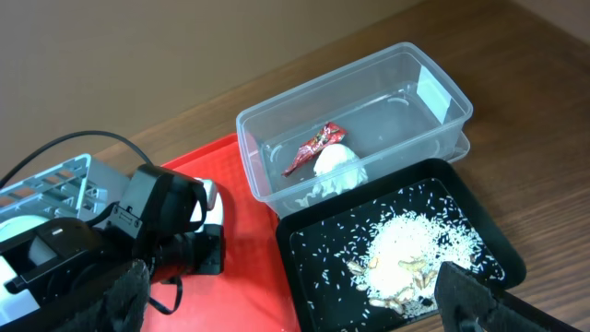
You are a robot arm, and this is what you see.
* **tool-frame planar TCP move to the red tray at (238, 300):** left: 8.1 cm, then down: 29.3 cm
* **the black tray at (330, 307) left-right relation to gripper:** right
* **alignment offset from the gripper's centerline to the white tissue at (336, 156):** right: 6.8 cm, then down: 11.3 cm
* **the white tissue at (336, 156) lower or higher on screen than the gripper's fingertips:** higher
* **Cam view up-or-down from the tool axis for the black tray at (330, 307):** down
